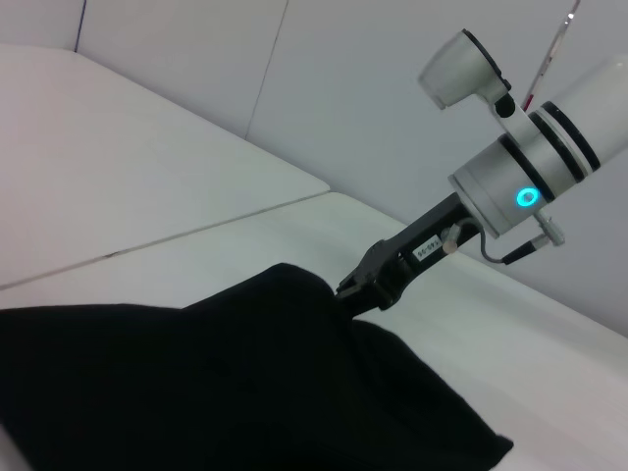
How far does the camera sit from the spot at x=113, y=283 (inches)?
19.1
Could you work out the distance between the spot at x=539, y=349 and the spot at x=522, y=423 (inches)?
6.6
What's the distance to the spot at x=522, y=423 from the camera position (inches)?
19.9
Distance of the spot at x=177, y=383 from camera < 20 in?
yes
